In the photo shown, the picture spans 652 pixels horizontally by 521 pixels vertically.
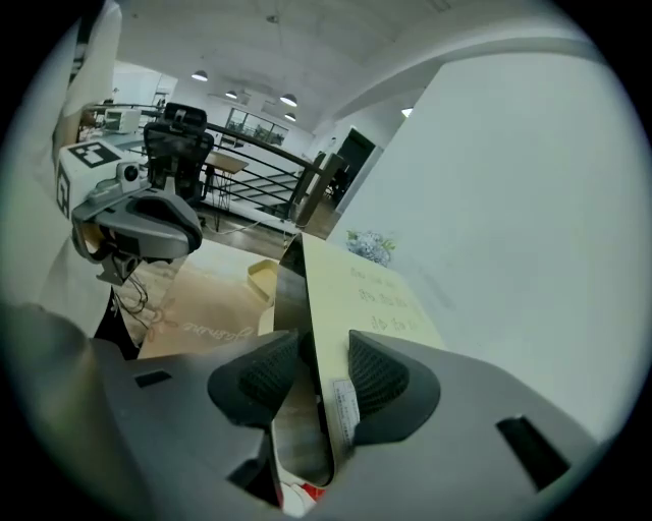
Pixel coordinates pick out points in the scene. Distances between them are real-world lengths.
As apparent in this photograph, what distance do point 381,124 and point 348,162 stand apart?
1370 millimetres

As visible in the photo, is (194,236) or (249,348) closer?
(249,348)

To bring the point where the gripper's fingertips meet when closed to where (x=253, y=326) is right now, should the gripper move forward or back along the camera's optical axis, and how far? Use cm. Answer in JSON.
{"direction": "forward", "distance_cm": 22.8}

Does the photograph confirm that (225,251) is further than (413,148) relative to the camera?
No

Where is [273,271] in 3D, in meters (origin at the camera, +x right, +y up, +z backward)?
(-0.173, -0.050, -0.490)

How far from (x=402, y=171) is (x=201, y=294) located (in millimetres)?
844

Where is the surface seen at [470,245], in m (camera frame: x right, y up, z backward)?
(0.365, 0.026, -0.307)

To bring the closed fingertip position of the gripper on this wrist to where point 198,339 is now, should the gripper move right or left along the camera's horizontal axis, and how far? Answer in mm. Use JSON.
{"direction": "left", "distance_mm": 258}

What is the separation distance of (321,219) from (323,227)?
409mm

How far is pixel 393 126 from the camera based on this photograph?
3065 mm

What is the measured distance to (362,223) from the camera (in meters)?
0.758

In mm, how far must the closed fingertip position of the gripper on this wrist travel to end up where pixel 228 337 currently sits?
301

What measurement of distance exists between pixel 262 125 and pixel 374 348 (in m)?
5.240

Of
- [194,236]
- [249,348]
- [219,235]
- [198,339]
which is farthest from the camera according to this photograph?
[219,235]

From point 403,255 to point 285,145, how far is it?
15.806 feet

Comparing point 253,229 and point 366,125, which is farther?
point 366,125

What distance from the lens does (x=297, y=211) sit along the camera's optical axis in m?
2.385

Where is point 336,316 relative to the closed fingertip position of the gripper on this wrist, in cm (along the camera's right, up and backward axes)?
(1.6, 0.1, -1.9)

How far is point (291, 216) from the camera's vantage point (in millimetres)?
2323

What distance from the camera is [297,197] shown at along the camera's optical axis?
2.211m

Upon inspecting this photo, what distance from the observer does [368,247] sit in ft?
1.114

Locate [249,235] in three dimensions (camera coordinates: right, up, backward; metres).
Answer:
(-0.963, 0.257, -1.805)

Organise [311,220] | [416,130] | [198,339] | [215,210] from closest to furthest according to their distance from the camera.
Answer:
1. [198,339]
2. [416,130]
3. [215,210]
4. [311,220]

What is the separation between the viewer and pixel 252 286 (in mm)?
404

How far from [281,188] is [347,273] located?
2268mm

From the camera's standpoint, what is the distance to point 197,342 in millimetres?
237

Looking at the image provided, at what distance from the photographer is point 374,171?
78.3cm
